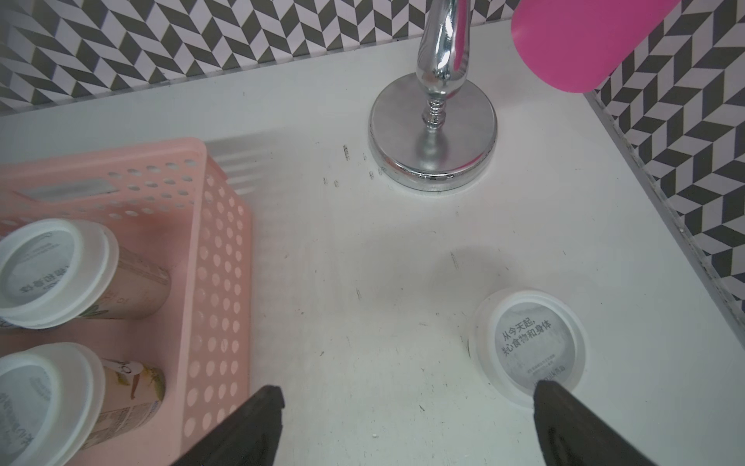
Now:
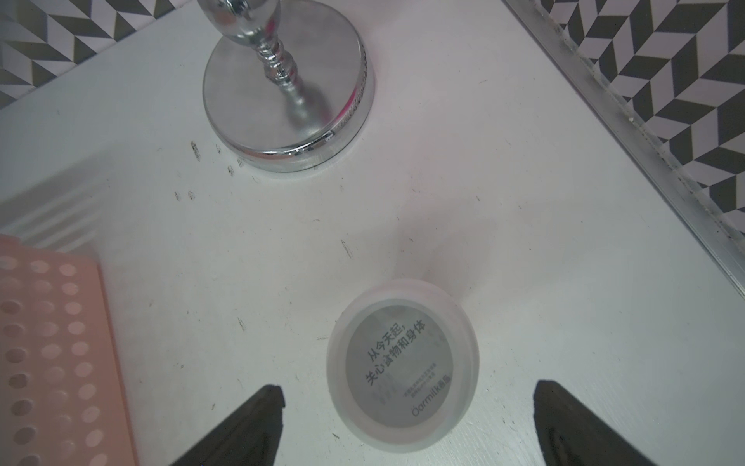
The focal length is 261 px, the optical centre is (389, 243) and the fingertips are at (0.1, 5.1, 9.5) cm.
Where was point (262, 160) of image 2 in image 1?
[402, 174]
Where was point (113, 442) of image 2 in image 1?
[241, 356]
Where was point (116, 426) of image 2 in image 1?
[243, 344]
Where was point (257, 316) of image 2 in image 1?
[372, 291]
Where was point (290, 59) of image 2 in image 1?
[444, 115]
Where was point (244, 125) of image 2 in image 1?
[390, 143]
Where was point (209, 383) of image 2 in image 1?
[322, 333]
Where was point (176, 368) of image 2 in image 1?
[297, 313]
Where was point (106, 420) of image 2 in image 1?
[240, 336]
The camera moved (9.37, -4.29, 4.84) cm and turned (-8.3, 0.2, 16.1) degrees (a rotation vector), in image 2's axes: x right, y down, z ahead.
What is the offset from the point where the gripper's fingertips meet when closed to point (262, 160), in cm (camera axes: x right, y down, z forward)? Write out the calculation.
In image 1: (402, 174)
Lens distortion: small
Corrected for the turn = (402, 174) rotated by (8.3, -0.2, -16.1) degrees = (376, 131)
Shift in x = 376 − 262 = 114 px
Pixels from centre = 376 − 389 = -13 px
Depth = (focal length × move right − pixels from centre × move ahead) ÷ shift = (261 × 9.37 − (-13) × 4.84) ÷ 114 = (2445.57 − (-62.92)) ÷ 114 = 2508.49 ÷ 114 = 22.0 cm
Right of the camera ≈ -10.8 cm
Down from the camera ≈ -6.6 cm
From the fingertips = (right, down, depth) − fingertips = (-10.8, -6.6, 22.0) − (0.1, 5.1, 9.5) = (-10.9, -11.7, 12.5) cm
Between the fingers? no
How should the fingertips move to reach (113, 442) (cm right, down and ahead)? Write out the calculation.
In image 1: (241, 356)
Lens distortion: small
Corrected for the turn = (241, 356) rotated by (8.3, -0.2, -16.1) degrees = (279, 348)
Shift in x = 279 − 113 = 166 px
Pixels from centre = 279 − 389 = -110 px
Depth = (focal length × move right − pixels from centre × move ahead) ÷ shift = (261 × 9.37 − (-110) × 4.84) ÷ 166 = (2445.57 − (-532.4)) ÷ 166 = 2977.97 ÷ 166 = 17.9 cm
Right of the camera ≈ -19.1 cm
Down from the camera ≈ 12.7 cm
From the fingertips = (right, down, depth) − fingertips = (-19.1, 12.7, 17.9) − (0.1, 5.1, 9.5) = (-19.2, 7.6, 8.4) cm
Between the fingers? no
